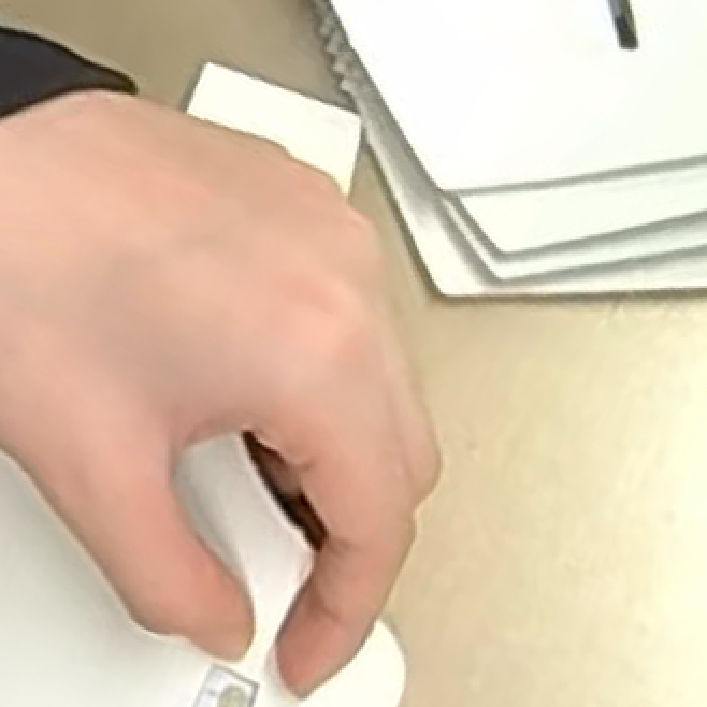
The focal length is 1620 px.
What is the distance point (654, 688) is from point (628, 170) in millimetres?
102

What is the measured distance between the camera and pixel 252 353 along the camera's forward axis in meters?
0.266

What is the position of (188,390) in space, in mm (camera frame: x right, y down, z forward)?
(-27, 6, 270)

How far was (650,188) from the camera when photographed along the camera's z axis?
319mm

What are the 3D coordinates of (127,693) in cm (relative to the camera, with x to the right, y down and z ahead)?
(-4.4, 6.6, 31.6)

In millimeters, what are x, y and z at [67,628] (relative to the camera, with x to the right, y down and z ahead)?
(-56, 54, 320)

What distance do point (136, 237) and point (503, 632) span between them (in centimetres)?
11.0

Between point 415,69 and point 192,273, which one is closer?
point 192,273

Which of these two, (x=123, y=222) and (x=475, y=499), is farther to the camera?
(x=475, y=499)

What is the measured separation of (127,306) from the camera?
0.264 metres

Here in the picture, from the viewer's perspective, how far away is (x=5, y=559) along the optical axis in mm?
322

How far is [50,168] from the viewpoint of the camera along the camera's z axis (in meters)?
0.265

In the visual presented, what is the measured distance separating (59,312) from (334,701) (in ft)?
0.322

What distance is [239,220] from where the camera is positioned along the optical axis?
0.888ft

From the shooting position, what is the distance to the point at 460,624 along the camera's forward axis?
0.316 meters

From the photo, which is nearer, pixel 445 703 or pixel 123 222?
pixel 123 222

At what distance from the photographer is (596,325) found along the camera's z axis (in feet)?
1.081

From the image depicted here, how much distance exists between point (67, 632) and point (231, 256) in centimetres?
9.5

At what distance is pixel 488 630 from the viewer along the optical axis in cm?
31.5

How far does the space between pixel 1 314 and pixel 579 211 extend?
0.118m

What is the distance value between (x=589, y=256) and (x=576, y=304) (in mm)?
11
